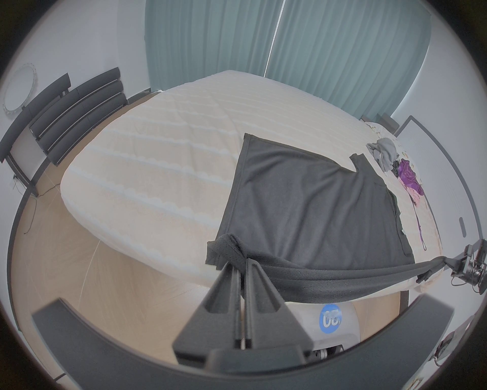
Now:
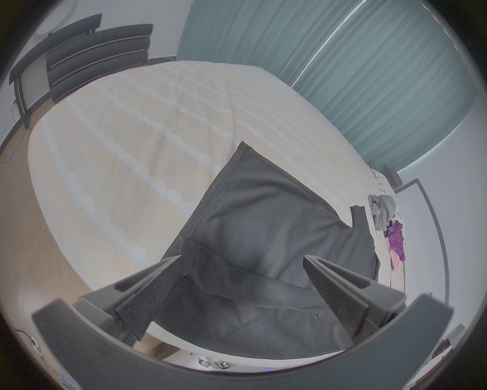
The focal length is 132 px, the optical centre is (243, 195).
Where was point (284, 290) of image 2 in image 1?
[313, 220]
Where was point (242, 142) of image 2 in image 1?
[245, 134]
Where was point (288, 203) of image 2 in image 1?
[294, 163]
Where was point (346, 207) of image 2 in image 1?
[346, 157]
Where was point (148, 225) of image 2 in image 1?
[206, 199]
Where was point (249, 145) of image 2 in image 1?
[251, 134]
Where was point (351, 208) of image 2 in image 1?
[351, 157]
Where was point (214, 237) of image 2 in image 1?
[251, 194]
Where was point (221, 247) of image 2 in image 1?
[258, 199]
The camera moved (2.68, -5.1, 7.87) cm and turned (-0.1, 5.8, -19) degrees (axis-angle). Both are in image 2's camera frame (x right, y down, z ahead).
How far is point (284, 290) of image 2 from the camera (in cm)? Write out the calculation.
Same point in image 1: (313, 220)
Lens distortion: too large to triangulate
Estimated depth ≈ 15.4 cm
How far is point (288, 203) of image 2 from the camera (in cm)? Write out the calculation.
Same point in image 1: (294, 163)
Lens distortion: small
With the camera's turn undone = (294, 163) rotated by (0.1, -5.8, 19) degrees = (287, 179)
Shift in y = 179 - 203 = -24 px
Pixels from centre = 179 - 195 = -16 px
Depth = (focal length × move down - pixels from centre × move ahead) / shift = (132 × (-5.1) - (-16) × 7.87) / (-24) = (-673.2 - (-125.92)) / (-24) = -547.28 / (-24) = 22.8 cm
